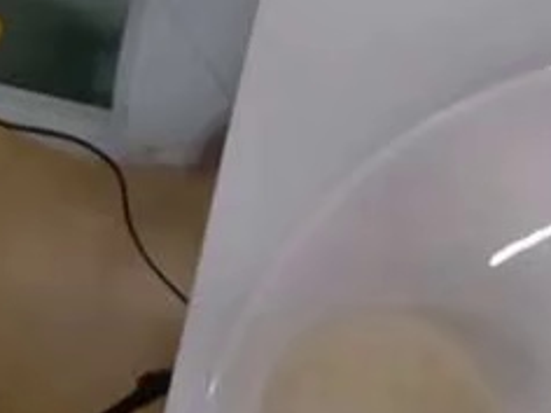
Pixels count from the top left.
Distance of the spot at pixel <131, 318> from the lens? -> 109.1cm
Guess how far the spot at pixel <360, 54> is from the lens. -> 28.4cm
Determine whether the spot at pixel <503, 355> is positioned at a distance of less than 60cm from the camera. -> yes
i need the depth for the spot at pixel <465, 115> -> 25.3cm
